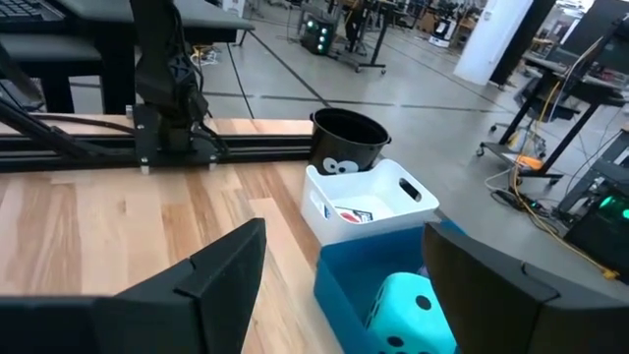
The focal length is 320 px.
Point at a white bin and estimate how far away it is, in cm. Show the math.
Position in the image: (368, 197)
Edges: (301, 208), (421, 184)
Size in pixels = sqrt((421 - 301)^2 + (208 - 184)^2) = 122 px
Real size ≈ 21.4 cm
Distance = focal length * real size / size in pixels = 320 * 21.4 / 122 = 56.1 cm
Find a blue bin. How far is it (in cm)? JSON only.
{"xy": [359, 261], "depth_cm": 44.6}
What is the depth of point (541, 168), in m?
3.01
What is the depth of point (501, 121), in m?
4.67
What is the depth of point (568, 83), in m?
2.58
